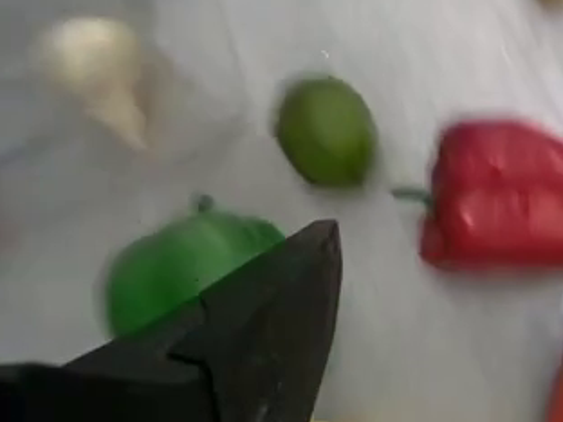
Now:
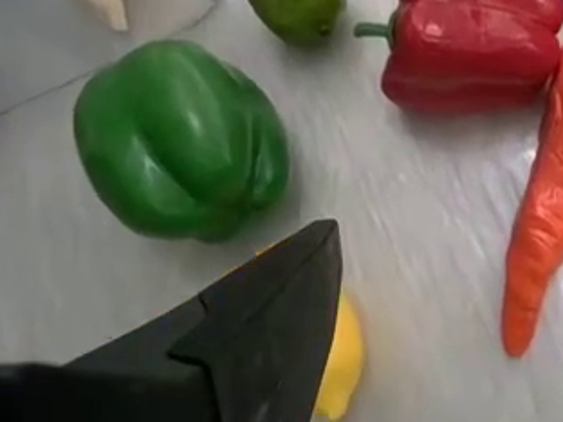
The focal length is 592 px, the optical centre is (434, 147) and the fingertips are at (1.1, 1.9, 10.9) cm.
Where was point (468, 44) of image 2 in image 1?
[513, 237]
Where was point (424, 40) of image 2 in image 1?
[470, 234]
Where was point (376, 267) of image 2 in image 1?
[401, 411]
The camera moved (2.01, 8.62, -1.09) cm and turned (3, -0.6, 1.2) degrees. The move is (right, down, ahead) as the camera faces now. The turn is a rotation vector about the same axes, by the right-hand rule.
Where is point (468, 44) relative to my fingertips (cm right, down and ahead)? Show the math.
Match in image 1: (513, 237)
Lens distortion: small
Without the rotation = (513, 237) rotated by (-3, 0.6, -1.2) degrees = (522, 267)
Shift in y = 267 − 44 = 223 px
Pixels from centre = 267 − 147 = 120 px
Depth = (focal length × move down − pixels from centre × move ahead) / shift = (592 × 8.62 − 120 × (-1.09)) / 223 = (5103.04 − (-130.8)) / 223 = 5233.84 / 223 = 23.5 cm
Right of the camera = (x − centre x) × depth / focal length = (468 − 434) × 23.5 / 592 = 1.3 cm
Down from the camera = (y − centre y) × depth / focal length = (44 − 147) × 23.5 / 592 = -4.1 cm
Offset = (right, down, depth) − fingertips = (1.3, -4.1, 23.5) − (1.1, 1.9, 10.9) = (0.2, -6.0, 12.6) cm
Between the fingers? no
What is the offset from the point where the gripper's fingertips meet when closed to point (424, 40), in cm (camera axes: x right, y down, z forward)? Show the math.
Match in image 1: (470, 234)
Lens distortion: small
Without the rotation = (470, 234) rotated by (-3, 0.6, -1.2) degrees = (479, 265)
Shift in y = 265 − 40 = 225 px
Pixels from centre = 265 − 147 = 118 px
Depth = (focal length × move down − pixels from centre × move ahead) / shift = (592 × 8.62 − 118 × (-1.09)) / 225 = (5103.04 − (-128.62)) / 225 = 5231.66 / 225 = 23.3 cm
Right of the camera = (x − centre x) × depth / focal length = (424 − 434) × 23.3 / 592 = -0.4 cm
Down from the camera = (y − centre y) × depth / focal length = (40 − 147) × 23.3 / 592 = -4.2 cm
Offset = (right, down, depth) − fingertips = (-0.4, -4.2, 23.3) − (1.1, 1.9, 10.9) = (-1.5, -6.1, 12.4) cm
Between the fingers? no
